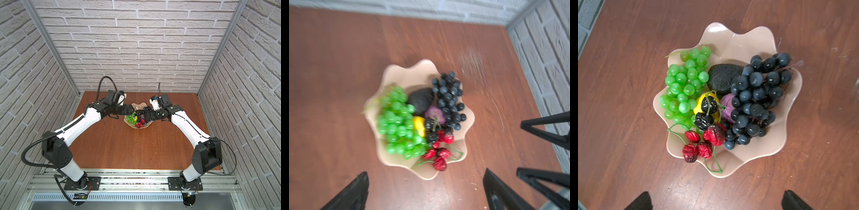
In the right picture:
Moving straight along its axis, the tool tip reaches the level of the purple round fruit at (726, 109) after sixteen centimetres.
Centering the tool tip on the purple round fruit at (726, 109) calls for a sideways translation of two centimetres to the right.
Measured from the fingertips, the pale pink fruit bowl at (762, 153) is thirteen centimetres away.
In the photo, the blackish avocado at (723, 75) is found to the right of the gripper.
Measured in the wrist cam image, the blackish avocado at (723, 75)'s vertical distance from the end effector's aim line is four centimetres up.
